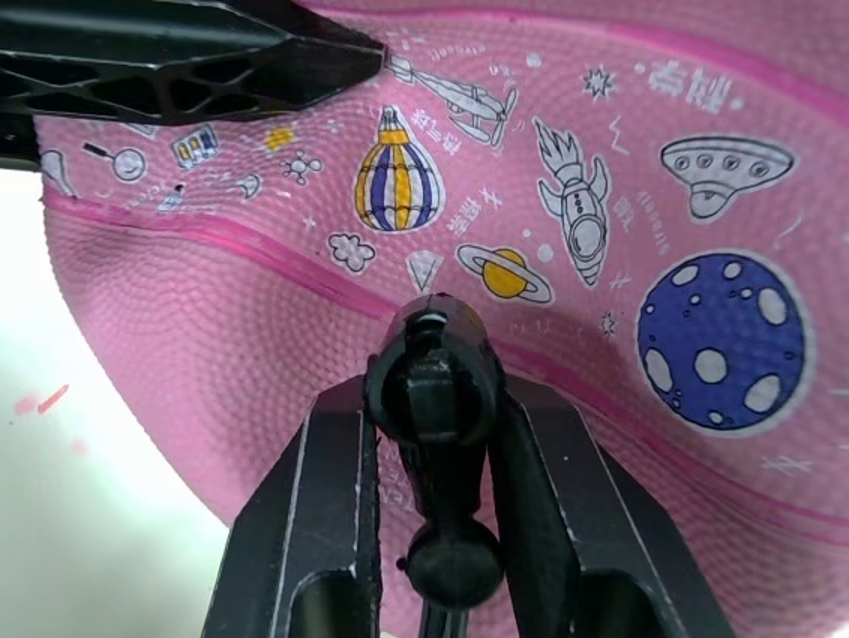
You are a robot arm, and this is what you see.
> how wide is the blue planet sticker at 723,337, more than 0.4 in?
Yes
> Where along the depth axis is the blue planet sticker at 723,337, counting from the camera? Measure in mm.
86 mm
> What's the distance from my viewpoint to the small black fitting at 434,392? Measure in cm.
8 cm
